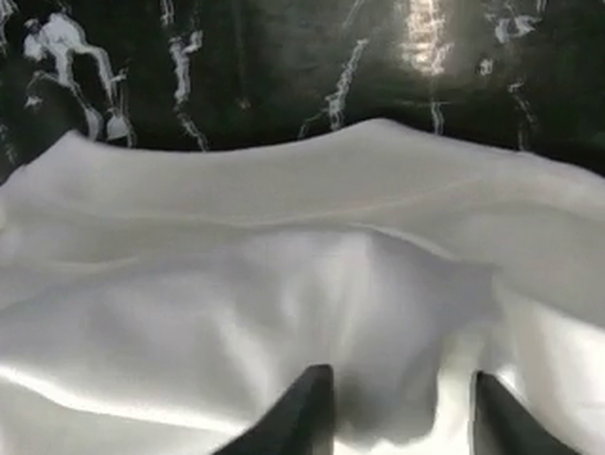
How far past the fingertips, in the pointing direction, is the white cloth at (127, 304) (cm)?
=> ~2.0 centimeters
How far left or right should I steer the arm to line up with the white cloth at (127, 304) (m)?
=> left: 0.059 meters
